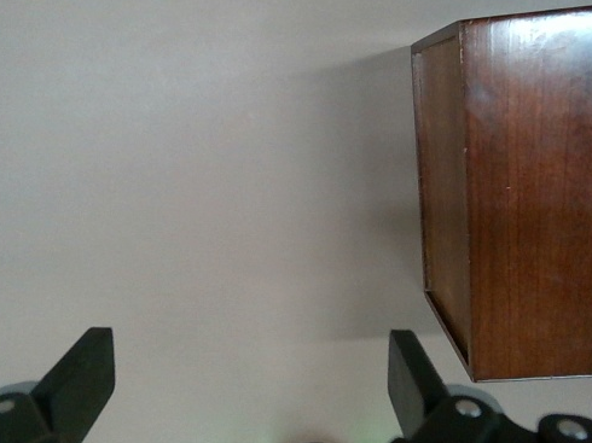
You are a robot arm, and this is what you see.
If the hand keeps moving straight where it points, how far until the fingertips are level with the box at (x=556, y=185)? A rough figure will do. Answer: 0.26 metres more.
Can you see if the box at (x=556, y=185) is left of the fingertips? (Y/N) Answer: N
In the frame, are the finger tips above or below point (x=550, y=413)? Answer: The finger tips appear above point (x=550, y=413) in the frame.
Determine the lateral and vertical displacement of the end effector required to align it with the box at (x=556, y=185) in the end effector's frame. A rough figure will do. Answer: You'd move 0.26 metres to the right and 0.03 metres up.
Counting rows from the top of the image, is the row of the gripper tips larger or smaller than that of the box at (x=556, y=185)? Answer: The row number is larger for the gripper tips.
